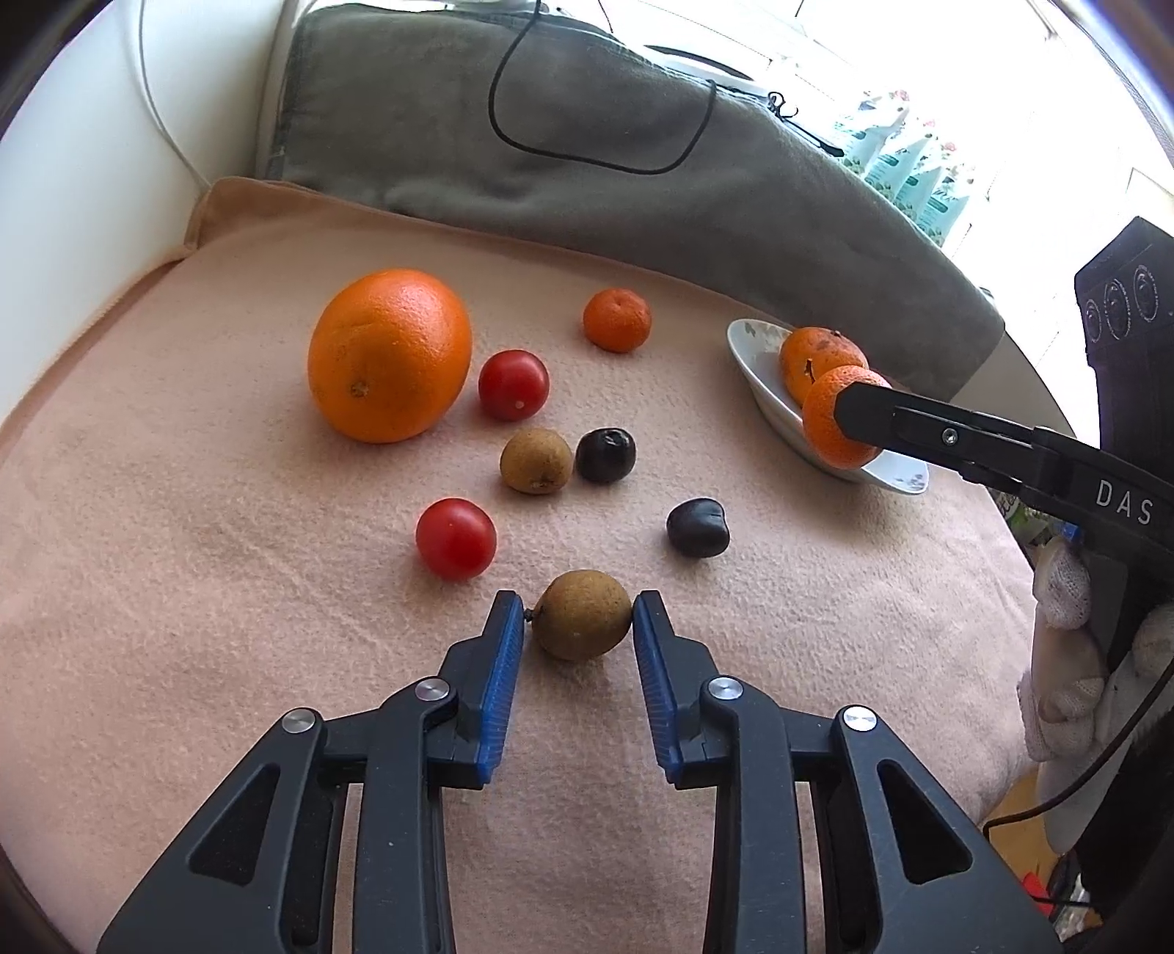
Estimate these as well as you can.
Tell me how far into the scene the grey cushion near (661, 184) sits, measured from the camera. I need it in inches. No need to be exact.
11 inches

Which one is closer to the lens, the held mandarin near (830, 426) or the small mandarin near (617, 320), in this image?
The held mandarin

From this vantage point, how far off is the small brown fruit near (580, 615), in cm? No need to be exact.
12 centimeters

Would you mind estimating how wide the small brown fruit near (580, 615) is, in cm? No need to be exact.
3 centimeters

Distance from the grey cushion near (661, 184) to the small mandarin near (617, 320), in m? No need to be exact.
0.14 meters

